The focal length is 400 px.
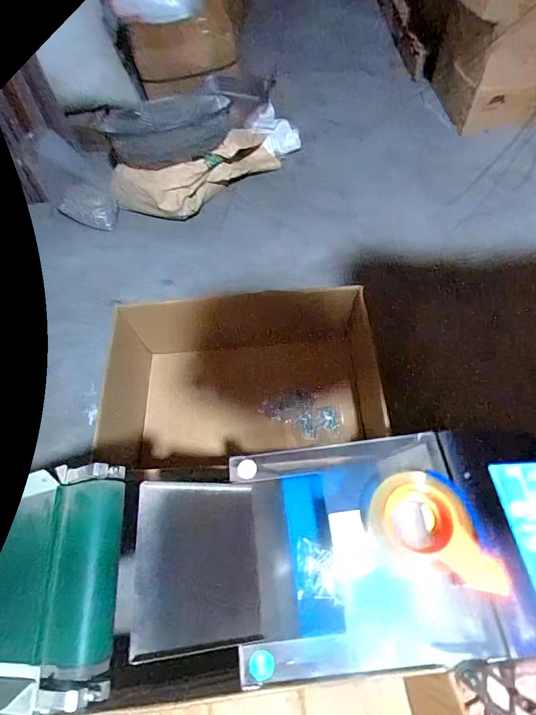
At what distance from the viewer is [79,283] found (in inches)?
47.41

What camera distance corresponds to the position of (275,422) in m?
0.932

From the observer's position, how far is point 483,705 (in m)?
0.643

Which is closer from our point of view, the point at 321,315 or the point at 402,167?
the point at 321,315

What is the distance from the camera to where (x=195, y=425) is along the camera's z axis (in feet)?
3.021

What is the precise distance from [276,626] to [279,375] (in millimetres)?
533

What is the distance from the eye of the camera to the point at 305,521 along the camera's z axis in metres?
0.585

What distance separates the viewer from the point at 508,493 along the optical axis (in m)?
0.526

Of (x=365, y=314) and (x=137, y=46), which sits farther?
(x=137, y=46)

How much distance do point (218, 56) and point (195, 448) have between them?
1.389 meters

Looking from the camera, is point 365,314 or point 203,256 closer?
point 365,314

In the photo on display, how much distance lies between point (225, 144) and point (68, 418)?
3.007 ft

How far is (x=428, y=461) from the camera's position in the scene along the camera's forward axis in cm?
54.6

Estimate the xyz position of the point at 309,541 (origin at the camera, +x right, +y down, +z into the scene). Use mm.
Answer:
(60, 265, 574)

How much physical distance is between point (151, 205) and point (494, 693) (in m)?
1.354

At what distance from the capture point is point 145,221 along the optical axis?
1228mm

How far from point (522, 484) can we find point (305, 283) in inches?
33.30

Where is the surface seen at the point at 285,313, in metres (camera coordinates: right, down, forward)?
(0.039, -0.099, 0.888)

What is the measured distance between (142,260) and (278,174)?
0.527 meters

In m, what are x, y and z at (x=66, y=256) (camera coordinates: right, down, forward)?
(-0.611, -0.305, 1.210)

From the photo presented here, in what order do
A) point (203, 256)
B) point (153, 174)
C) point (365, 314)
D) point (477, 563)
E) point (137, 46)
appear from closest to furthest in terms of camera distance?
1. point (477, 563)
2. point (365, 314)
3. point (153, 174)
4. point (203, 256)
5. point (137, 46)

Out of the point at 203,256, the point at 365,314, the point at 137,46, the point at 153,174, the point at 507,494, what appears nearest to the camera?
the point at 507,494

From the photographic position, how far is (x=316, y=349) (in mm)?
930
